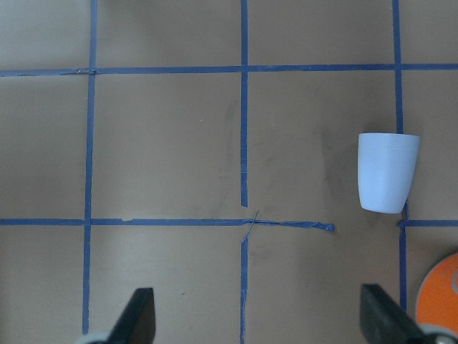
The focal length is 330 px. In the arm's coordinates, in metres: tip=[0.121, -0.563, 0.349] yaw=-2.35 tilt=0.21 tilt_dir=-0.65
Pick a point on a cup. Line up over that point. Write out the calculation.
Cup: at (387, 155)
Spot straight below the gripper: (247, 235)
Gap right in the image ≈ 0.187 m
Gap up in the image ≈ 0.107 m
Image right, in the arm's axes = (cos(yaw), sin(yaw)) = (cos(-2.35), sin(-2.35)) = (-0.703, -0.711)
Image up, in the arm's axes = (-sin(yaw), cos(yaw)) = (0.711, -0.703)
Move = gap right · image right + gap up · image up = 0.187 · (-0.703, -0.711) + 0.107 · (0.711, -0.703) = (-0.055, -0.208) m
Goal = tip + move = (0.121, -0.563) + (-0.055, -0.208) = (0.066, -0.771) m
Length of the move = √((-0.055)² + (-0.208)²) = 0.215 m
Lined up to begin with (within 0.02 m)? 0.215 ≥ 0.02, so no
